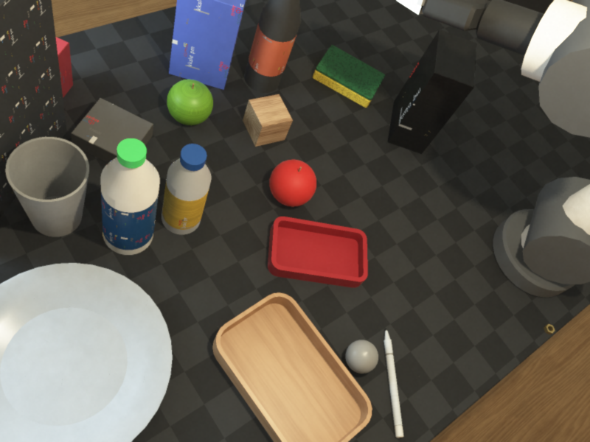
Input: What's the range from the camera to the point at (x=78, y=294)? Answer in a sentence.
Output: The point at (x=78, y=294) has a depth from the camera of 713 millimeters.
Input: the depth at the tray seen at (x=318, y=252)? Answer in a sentence.
Output: The camera is separated from the tray seen at (x=318, y=252) by 838 millimeters.
Input: What's nearer the camera in this picture, the bottle seen at (x=186, y=191) or the point at (x=571, y=407)? Answer in a sentence.
Output: Of the bottle seen at (x=186, y=191) and the point at (x=571, y=407), the lower depth value goes to the bottle seen at (x=186, y=191).
